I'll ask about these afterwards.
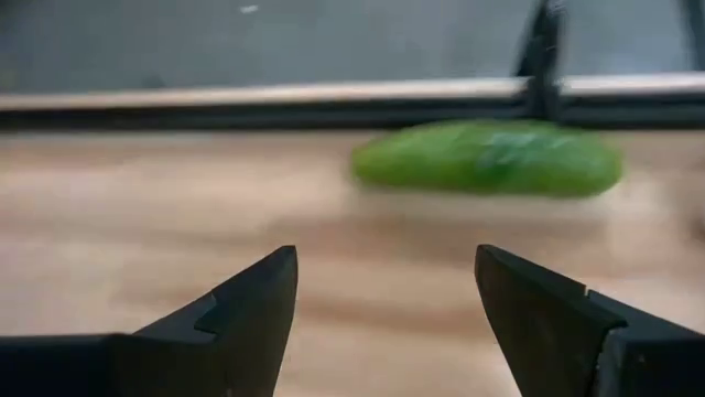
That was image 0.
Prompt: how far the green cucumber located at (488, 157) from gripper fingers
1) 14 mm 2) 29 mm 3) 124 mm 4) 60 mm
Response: 3) 124 mm

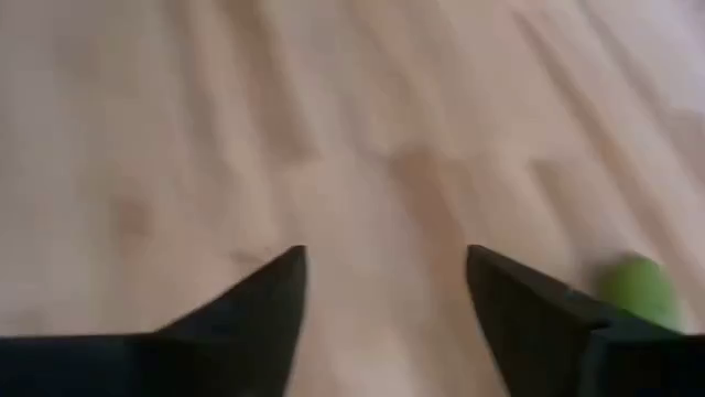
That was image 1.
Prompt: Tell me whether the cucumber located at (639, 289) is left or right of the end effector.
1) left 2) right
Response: 2) right

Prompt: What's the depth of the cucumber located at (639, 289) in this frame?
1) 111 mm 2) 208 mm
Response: 2) 208 mm

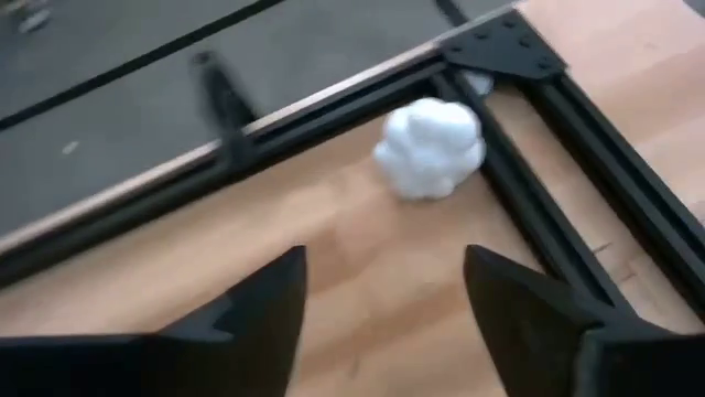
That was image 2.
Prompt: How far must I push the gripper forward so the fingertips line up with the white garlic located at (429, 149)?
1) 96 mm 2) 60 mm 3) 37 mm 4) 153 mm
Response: 1) 96 mm

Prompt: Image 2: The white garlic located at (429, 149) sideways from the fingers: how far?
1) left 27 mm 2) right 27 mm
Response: 2) right 27 mm

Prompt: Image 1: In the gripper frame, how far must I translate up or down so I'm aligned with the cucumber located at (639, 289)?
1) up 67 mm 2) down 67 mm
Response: 2) down 67 mm

